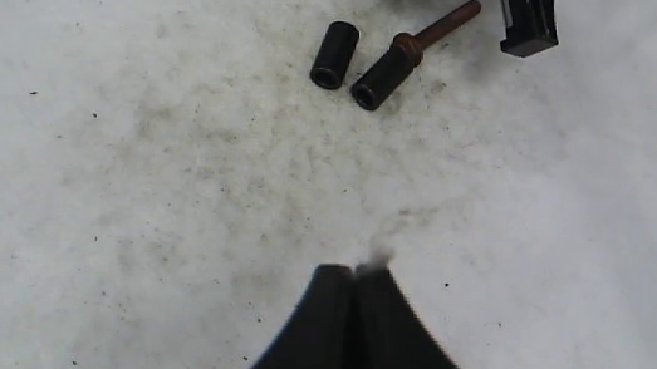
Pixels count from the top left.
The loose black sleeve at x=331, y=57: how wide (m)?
0.017 metres
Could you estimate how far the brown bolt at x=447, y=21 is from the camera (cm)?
36.1 centimetres
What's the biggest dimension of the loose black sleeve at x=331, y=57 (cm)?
3.8 centimetres
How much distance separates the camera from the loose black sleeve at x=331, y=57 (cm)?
31.9 centimetres
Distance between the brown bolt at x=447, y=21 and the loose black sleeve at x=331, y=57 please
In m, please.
0.083 metres
